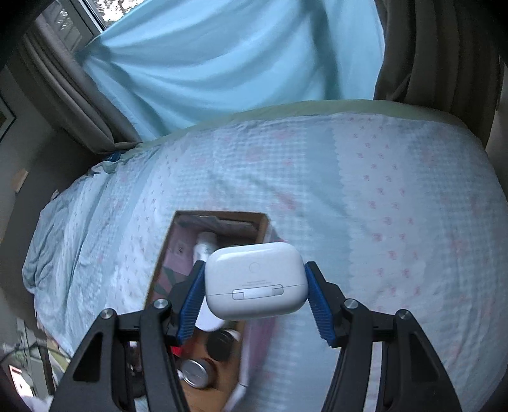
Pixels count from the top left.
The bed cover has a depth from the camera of 12 in.
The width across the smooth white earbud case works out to 2 in.
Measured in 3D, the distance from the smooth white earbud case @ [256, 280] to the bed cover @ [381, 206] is 12 in.
